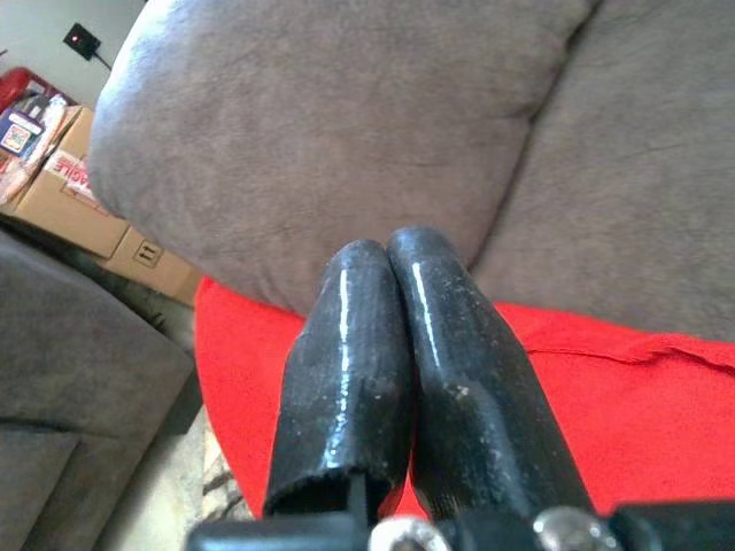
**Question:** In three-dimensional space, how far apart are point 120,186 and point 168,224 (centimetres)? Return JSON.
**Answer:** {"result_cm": 3.9}

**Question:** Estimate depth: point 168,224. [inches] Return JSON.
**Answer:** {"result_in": 9.9}

